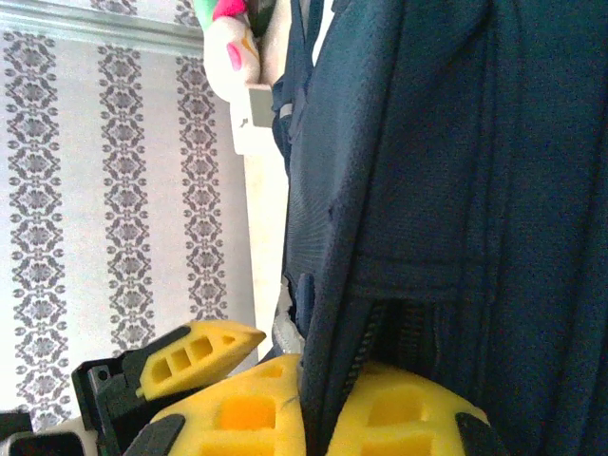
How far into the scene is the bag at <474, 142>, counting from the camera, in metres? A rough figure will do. Approximately 0.07 metres.
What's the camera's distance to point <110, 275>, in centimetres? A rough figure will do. It's roughly 64 centimetres from the lens.
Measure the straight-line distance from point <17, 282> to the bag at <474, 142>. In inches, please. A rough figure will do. Close to 28 inches.
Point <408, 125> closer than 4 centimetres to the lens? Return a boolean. False
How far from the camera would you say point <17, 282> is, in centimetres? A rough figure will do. Approximately 58 centimetres.
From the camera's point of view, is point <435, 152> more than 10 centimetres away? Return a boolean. False
